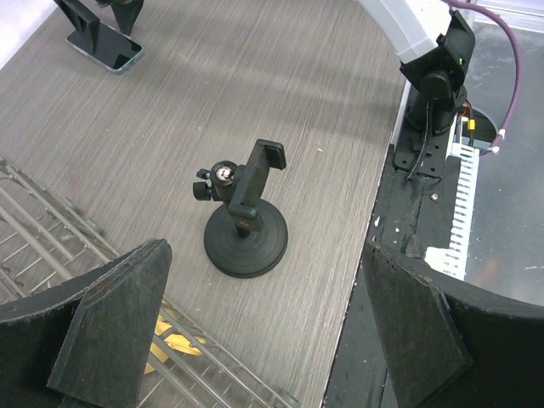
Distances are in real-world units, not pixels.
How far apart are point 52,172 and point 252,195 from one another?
0.399 meters

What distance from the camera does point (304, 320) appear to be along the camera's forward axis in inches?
15.99

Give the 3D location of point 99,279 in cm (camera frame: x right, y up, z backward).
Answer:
(-4.9, -2.1, -9.5)

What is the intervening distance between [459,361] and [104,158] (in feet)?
1.796

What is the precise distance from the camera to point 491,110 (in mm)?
522

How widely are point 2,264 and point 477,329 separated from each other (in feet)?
1.834

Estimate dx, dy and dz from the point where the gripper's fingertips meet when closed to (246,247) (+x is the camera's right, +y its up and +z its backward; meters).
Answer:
(-0.030, -0.035, -0.279)

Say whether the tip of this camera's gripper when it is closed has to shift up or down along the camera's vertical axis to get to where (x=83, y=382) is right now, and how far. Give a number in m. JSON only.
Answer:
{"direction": "down", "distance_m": 0.025}

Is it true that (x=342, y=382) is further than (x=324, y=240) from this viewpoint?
No

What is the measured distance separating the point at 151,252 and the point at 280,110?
1.480ft

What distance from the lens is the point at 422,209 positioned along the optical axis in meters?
0.456

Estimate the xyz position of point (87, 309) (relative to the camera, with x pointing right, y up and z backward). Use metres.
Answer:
(-0.046, -0.026, -0.082)

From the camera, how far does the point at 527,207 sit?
1.482 feet

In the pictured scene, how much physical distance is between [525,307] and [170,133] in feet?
1.721

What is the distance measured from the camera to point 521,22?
592 mm

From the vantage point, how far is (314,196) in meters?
0.474

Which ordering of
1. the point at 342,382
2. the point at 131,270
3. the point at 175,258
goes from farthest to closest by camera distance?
the point at 175,258 → the point at 342,382 → the point at 131,270

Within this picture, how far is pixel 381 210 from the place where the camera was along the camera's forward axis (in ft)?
1.512

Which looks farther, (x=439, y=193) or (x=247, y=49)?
(x=247, y=49)

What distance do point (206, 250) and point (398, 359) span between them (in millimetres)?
351

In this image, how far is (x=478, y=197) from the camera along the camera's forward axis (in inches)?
18.17

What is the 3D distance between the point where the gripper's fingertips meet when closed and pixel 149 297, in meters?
0.052

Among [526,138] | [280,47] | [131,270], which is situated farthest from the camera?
[280,47]

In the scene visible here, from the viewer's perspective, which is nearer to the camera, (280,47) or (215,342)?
(215,342)

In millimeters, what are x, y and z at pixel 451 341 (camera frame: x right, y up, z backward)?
(42, -32, -78)

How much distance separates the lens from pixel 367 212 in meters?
0.461

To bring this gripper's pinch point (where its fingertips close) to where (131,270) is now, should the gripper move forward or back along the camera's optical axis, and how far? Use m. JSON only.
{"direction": "back", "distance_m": 0.041}
